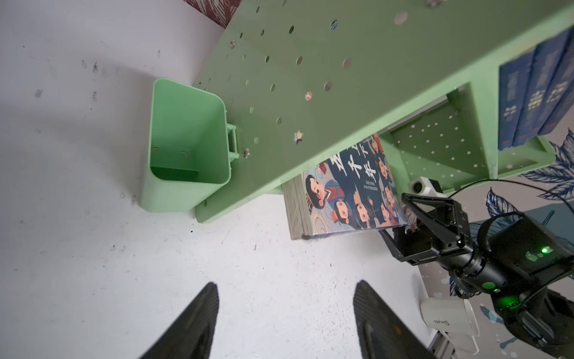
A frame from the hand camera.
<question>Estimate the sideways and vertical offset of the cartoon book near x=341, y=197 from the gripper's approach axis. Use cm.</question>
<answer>5.9 centimeters to the right, 2.3 centimeters down.</answer>
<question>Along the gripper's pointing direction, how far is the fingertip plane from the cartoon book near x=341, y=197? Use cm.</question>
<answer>11.1 centimeters.</answer>
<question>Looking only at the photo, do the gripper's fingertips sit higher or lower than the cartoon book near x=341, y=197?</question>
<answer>Lower.</answer>
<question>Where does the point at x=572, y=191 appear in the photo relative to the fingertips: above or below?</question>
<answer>Above.</answer>
